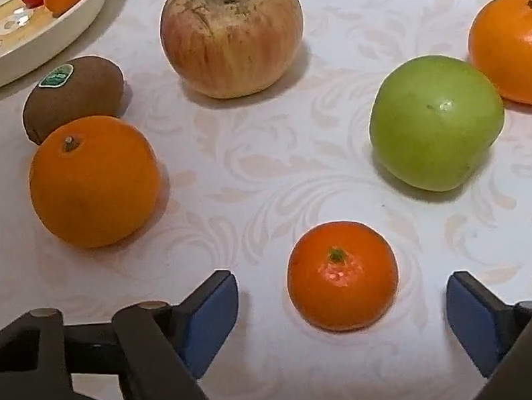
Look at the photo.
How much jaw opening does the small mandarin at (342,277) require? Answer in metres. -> about 0.034 metres
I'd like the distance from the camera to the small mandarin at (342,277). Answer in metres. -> about 0.142 metres
